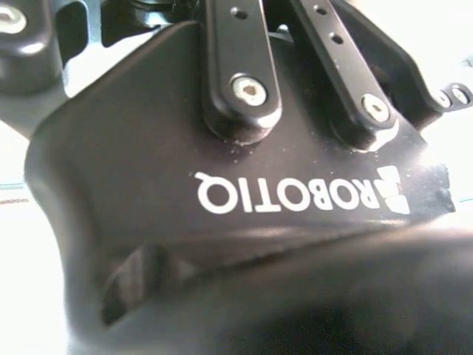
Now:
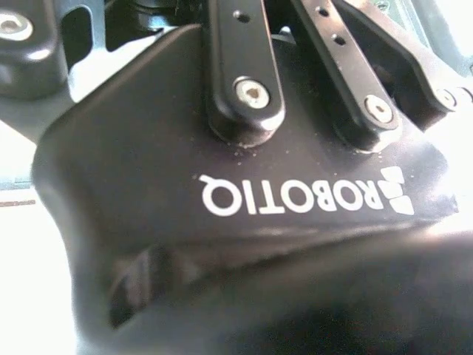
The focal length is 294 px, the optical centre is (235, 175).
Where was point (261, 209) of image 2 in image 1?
moved
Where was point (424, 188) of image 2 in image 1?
moved
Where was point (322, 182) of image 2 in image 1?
moved
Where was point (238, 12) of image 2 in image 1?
moved
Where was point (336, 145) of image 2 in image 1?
moved
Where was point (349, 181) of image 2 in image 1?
moved
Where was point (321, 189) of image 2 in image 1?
moved
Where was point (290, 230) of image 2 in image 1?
moved
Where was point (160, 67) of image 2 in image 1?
moved
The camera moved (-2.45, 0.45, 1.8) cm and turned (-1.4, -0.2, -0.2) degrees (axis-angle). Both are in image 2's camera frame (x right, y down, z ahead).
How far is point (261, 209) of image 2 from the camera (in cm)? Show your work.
In image 1: it moved, so can't triangulate
Depth by eye ~ 6.2 cm
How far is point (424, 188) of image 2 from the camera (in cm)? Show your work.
In image 1: it moved, so can't triangulate
Depth by eye ~ 7.9 cm
